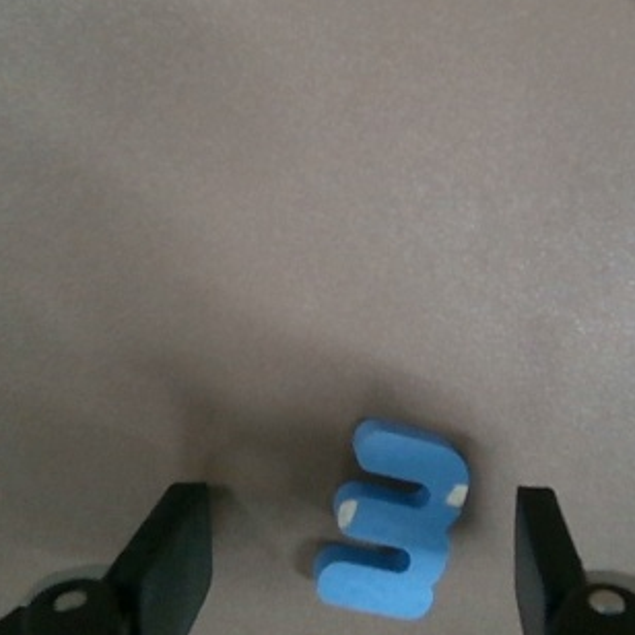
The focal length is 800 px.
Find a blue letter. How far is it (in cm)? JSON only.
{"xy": [394, 520], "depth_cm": 15.5}
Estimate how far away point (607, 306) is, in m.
0.168
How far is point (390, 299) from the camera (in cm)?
15.9
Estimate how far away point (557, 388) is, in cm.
16.8
